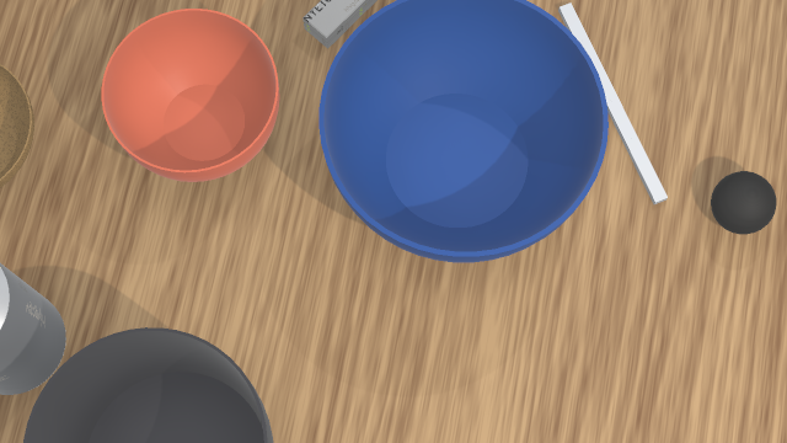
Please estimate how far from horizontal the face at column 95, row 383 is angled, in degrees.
85°.
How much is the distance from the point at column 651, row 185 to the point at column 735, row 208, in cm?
5.9 cm.
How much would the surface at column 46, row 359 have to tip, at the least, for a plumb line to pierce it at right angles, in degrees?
90°.
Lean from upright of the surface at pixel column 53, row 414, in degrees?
2°.
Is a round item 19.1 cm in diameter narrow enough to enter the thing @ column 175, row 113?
Nope.
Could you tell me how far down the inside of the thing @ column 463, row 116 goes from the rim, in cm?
7.6 cm.
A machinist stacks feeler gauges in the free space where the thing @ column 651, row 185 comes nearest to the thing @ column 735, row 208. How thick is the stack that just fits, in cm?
2.7 cm.
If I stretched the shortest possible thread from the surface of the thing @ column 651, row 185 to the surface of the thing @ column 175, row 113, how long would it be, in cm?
20.1 cm.
